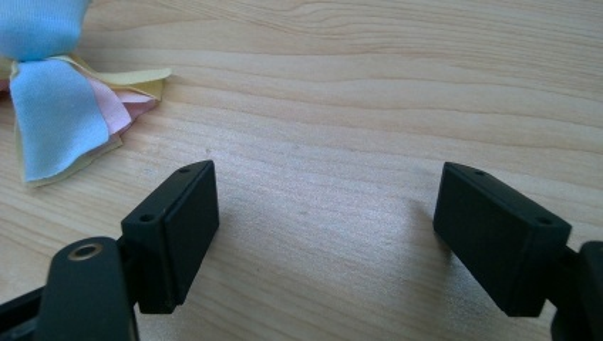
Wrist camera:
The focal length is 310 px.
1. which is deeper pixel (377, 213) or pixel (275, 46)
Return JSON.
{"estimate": "pixel (275, 46)"}
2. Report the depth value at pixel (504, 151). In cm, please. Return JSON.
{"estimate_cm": 12}
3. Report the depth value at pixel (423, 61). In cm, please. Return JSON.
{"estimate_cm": 14}
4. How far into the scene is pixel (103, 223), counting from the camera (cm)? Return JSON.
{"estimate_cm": 10}
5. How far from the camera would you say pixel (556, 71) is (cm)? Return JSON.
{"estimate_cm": 13}
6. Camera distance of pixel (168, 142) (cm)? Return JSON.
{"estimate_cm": 12}
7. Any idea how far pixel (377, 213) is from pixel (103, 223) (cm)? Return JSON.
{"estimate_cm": 9}
